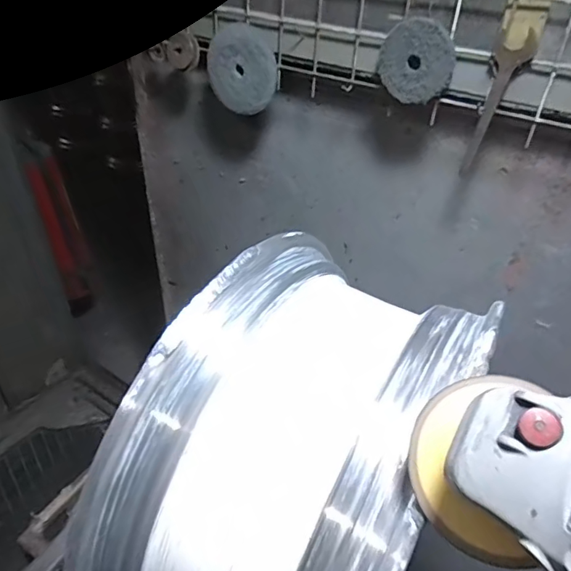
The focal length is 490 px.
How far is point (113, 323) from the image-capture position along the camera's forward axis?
5.691 ft

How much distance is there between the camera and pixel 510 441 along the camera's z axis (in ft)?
0.66

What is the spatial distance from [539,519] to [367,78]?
54.0 cm

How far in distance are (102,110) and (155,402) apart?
254.3cm

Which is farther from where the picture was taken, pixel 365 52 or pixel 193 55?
pixel 193 55

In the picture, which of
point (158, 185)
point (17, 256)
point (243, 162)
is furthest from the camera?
point (17, 256)

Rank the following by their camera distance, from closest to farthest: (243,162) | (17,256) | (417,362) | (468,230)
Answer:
1. (417,362)
2. (468,230)
3. (243,162)
4. (17,256)

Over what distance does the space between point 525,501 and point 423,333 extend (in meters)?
0.18

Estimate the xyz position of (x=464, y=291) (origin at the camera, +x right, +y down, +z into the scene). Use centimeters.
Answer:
(26.5, 1.0, 72.6)

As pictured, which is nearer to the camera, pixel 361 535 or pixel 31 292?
pixel 361 535

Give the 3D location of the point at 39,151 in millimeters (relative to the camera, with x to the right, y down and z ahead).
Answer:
(-648, -352, 1289)

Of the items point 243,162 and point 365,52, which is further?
point 243,162

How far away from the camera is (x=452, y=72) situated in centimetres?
54.3

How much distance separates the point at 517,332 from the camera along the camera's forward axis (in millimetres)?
711

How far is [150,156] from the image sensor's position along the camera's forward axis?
91.3 cm

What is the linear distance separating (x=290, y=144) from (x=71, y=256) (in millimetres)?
986

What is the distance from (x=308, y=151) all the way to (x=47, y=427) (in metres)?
1.19

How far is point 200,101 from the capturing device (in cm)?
80.0

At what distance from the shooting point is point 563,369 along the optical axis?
2.270 ft

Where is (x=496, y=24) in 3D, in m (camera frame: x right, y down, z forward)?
(0.217, -0.268, 0.503)

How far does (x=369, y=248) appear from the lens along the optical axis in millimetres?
776

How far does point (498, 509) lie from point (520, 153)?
0.50 m

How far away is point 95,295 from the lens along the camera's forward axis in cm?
162.1
